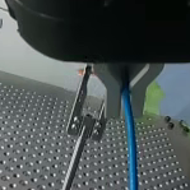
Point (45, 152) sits 497 mm from the camera.
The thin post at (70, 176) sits 346 mm from the camera.
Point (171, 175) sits 542 mm from the camera.
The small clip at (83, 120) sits 326 mm from the camera.
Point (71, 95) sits 720 mm from the camera.
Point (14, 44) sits 1163 mm from the camera.
